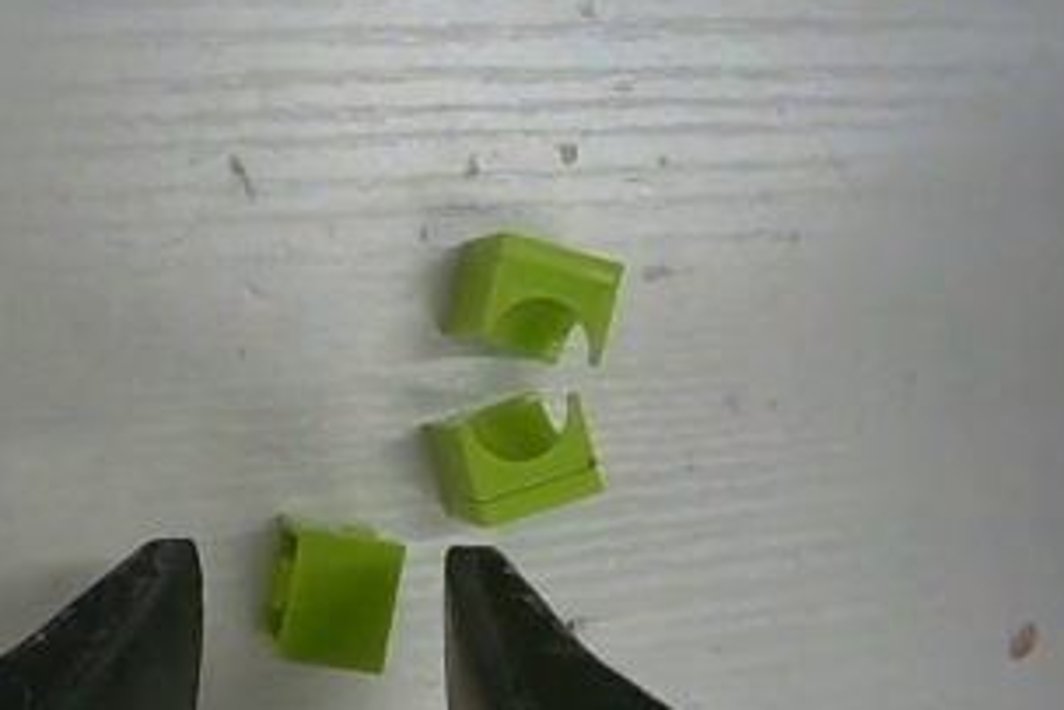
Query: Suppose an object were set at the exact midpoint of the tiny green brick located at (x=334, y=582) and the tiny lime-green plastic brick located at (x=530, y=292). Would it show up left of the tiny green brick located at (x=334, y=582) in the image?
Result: no
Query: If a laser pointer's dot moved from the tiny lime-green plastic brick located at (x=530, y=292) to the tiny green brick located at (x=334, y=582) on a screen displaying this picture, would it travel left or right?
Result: left
